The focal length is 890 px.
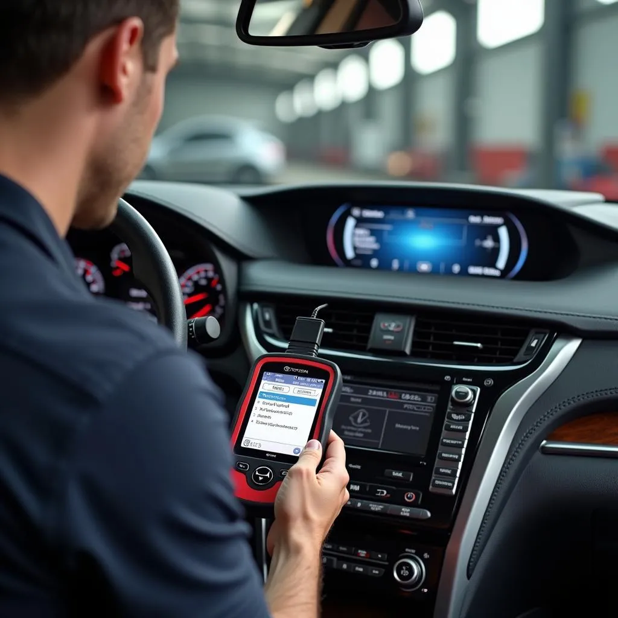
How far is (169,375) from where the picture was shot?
770mm

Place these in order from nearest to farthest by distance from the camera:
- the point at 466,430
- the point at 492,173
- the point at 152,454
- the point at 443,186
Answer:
1. the point at 152,454
2. the point at 466,430
3. the point at 443,186
4. the point at 492,173

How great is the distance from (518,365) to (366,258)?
2.27 ft

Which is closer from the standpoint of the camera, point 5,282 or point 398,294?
point 5,282

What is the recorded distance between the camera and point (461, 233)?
8.18 feet

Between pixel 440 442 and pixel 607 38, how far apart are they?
12.3 meters

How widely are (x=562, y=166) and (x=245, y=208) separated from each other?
12.5 m

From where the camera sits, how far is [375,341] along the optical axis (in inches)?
88.7

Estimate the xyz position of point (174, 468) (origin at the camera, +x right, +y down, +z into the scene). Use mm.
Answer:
(-114, 135, 756)

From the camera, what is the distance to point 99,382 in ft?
2.39

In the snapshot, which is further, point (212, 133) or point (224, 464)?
point (212, 133)

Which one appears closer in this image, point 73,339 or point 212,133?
point 73,339

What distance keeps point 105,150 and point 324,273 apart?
5.14ft

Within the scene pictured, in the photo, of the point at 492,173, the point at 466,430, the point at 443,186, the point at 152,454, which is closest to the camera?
the point at 152,454

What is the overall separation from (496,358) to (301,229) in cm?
90

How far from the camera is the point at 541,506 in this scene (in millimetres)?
2117

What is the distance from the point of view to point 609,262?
2260 millimetres

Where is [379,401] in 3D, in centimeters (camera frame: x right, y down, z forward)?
(17, 22, 217)

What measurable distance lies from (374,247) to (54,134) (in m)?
1.79

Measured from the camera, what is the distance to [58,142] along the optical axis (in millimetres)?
877

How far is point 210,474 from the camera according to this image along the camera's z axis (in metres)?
0.78

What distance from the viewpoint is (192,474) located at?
764 millimetres

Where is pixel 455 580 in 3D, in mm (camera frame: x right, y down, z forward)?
(327, 605, 1988)
